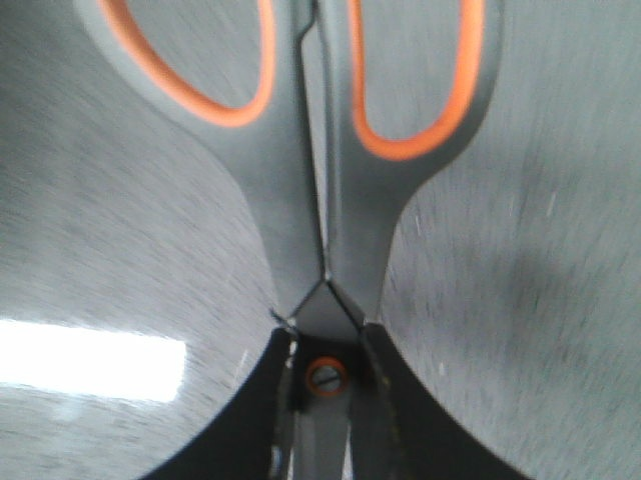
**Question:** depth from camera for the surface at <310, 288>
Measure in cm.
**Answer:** Around 10.0 centimetres.

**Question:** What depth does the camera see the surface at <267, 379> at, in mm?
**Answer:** The camera is 89 millimetres from the surface at <267, 379>.

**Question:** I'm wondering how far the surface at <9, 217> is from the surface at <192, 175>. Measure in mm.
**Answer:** Around 103 millimetres.

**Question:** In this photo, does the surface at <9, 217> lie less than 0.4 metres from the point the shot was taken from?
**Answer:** Yep.

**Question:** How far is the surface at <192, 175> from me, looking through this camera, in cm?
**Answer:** It's about 29.0 centimetres away.

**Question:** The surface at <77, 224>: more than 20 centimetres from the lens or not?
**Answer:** Yep.

